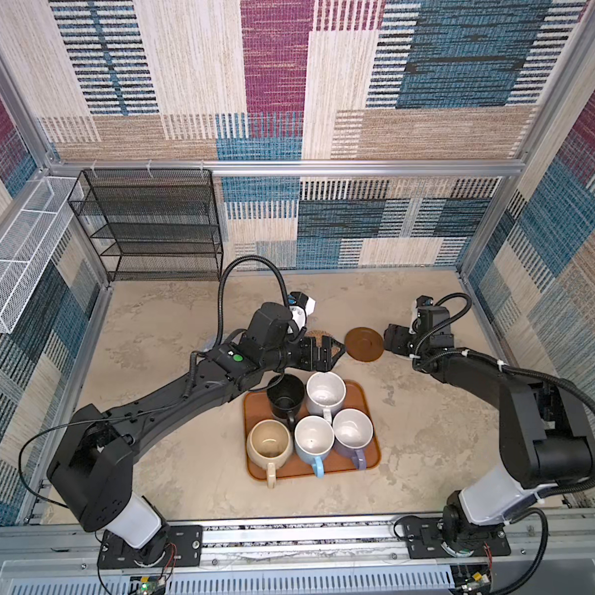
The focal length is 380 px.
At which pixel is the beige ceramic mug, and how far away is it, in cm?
(270, 442), 86.6 cm
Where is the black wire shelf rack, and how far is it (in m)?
(144, 225), 1.115 m
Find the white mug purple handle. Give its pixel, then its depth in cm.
(353, 429), 86.6 cm
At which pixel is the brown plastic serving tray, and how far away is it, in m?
(293, 431), 0.788 m
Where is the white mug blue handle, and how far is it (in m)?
(314, 435), 0.833 m
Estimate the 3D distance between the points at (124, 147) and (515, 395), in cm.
95.2
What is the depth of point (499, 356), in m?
1.076
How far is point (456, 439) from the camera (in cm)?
88.5
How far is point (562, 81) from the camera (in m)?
0.806
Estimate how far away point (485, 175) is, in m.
1.009
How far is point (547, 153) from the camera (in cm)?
88.9
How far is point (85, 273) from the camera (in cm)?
116.1
